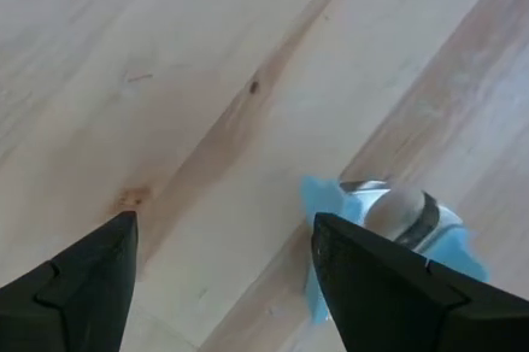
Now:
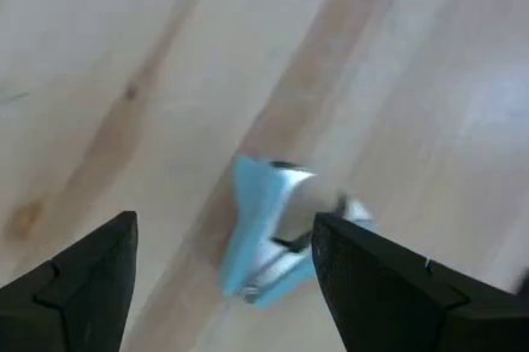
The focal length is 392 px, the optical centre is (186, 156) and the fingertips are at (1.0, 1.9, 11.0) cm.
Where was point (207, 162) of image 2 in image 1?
[317, 170]
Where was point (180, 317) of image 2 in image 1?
[264, 324]
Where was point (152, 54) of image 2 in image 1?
[281, 50]
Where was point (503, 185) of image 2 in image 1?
out of view
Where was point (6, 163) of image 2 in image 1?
[122, 143]
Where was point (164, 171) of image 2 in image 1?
[272, 174]
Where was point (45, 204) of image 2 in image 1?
[153, 189]
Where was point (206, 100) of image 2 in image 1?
[328, 105]
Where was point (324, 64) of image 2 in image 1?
[458, 79]
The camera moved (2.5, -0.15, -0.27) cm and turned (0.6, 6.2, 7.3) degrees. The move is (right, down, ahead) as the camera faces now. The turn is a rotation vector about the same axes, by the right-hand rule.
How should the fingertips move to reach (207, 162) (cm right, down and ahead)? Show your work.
Same point in image 1: (317, 170)
Lens distortion: small
With the camera's turn undone = (317, 170) rotated by (-0.6, -6.2, -7.3) degrees = (272, 160)
Shift in x = 272 − 207 = 65 px
Pixels from centre = 272 − 186 = 86 px
Depth = (focal length × move right − pixels from centre × move ahead) ÷ shift = (392 × 2.5 − 86 × (-0.27)) ÷ 65 = (980 − (-23.22)) ÷ 65 = 1003.22 ÷ 65 = 15.4 cm
Right of the camera = (x − centre x) × depth ÷ focal length = (207 − 186) × 15.4 ÷ 392 = 0.8 cm
Down from the camera = (y − centre y) × depth ÷ focal length = (162 − 156) × 15.4 ÷ 392 = 0.2 cm
From the fingertips = (right, down, depth) − fingertips = (0.8, 0.2, 15.4) − (1.0, 1.9, 11.0) = (-0.2, -1.7, 4.4) cm
Would closing now pinch that exact spot? no
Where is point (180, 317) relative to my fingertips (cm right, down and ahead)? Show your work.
Same point in image 1: (264, 324)
Lens distortion: small
With the camera's turn undone = (264, 324) rotated by (-0.6, -6.2, -7.3) degrees = (242, 317)
Shift in x = 242 − 180 = 62 px
Pixels from centre = 242 − 186 = 56 px
Depth = (focal length × move right − pixels from centre × move ahead) ÷ shift = (392 × 2.5 − 56 × (-0.27)) ÷ 62 = (980 − (-15.12)) ÷ 62 = 995.12 ÷ 62 = 16.1 cm
Right of the camera = (x − centre x) × depth ÷ focal length = (180 − 186) × 16.1 ÷ 392 = -0.2 cm
Down from the camera = (y − centre y) × depth ÷ focal length = (317 − 156) × 16.1 ÷ 392 = 6.6 cm
From the fingertips = (right, down, depth) − fingertips = (-0.2, 6.6, 16.1) − (1.0, 1.9, 11.0) = (-1.2, 4.7, 5.1) cm
Would closing now pinch that exact spot? no
